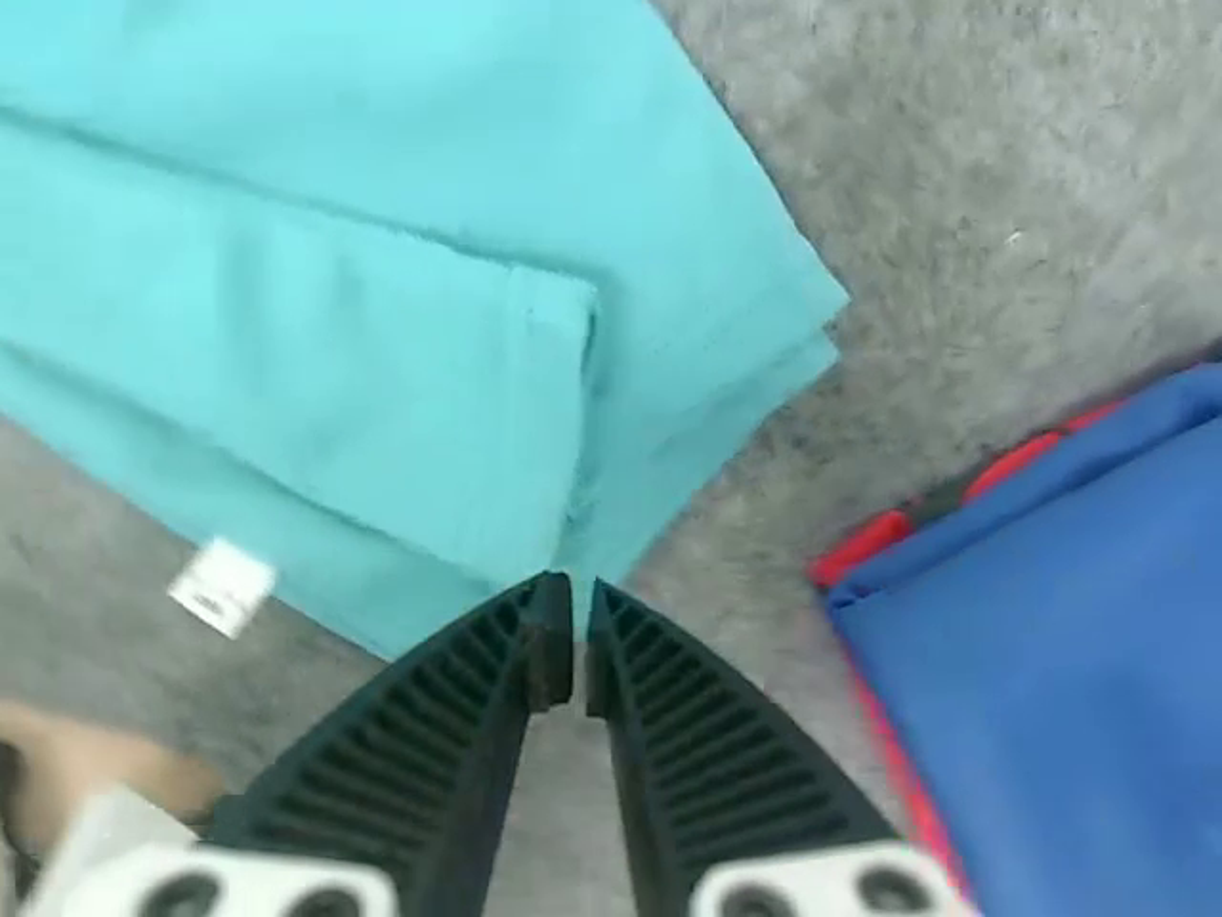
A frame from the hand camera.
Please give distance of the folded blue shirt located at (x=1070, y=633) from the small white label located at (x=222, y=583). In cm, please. roughly 19.2 centimetres
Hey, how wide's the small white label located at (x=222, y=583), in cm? roughly 1.7 centimetres
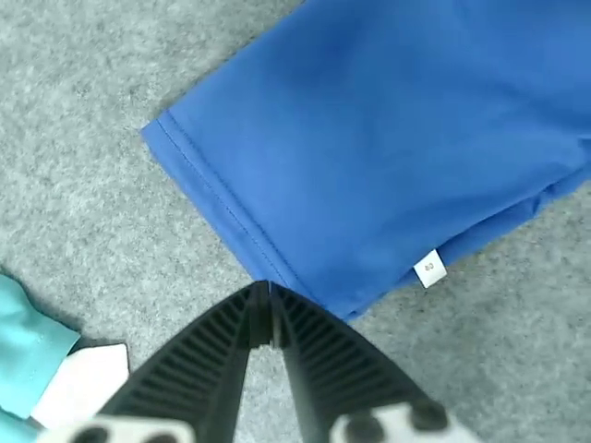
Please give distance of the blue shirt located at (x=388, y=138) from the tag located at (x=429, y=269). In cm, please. roughly 7.5 centimetres
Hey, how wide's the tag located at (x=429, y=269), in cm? roughly 1.5 centimetres
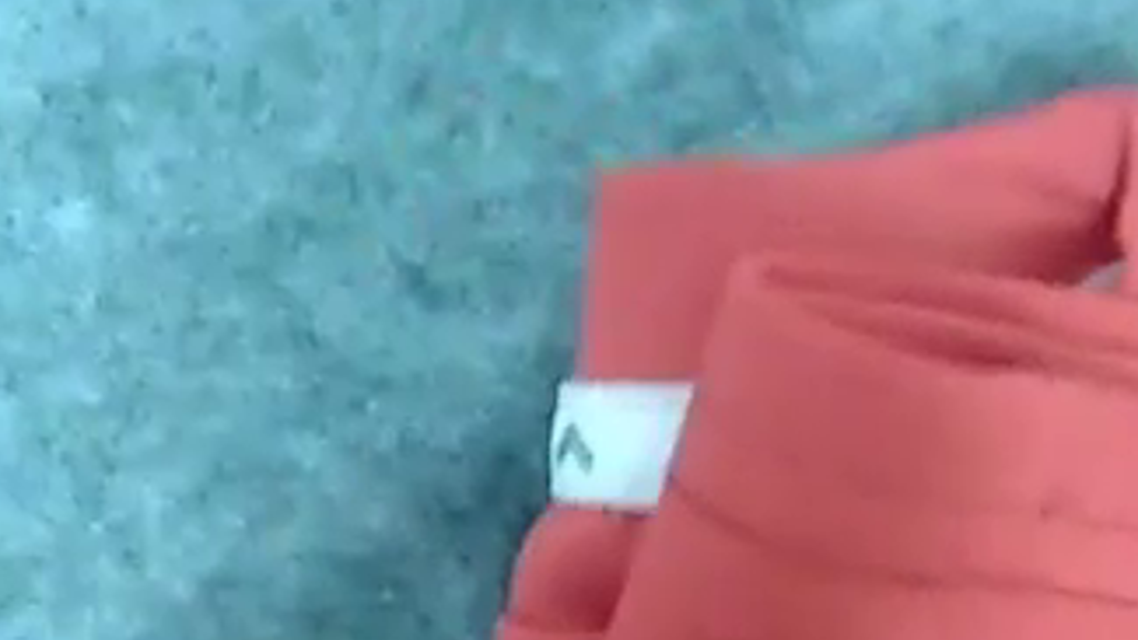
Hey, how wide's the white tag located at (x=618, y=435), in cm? roughly 1.1 centimetres
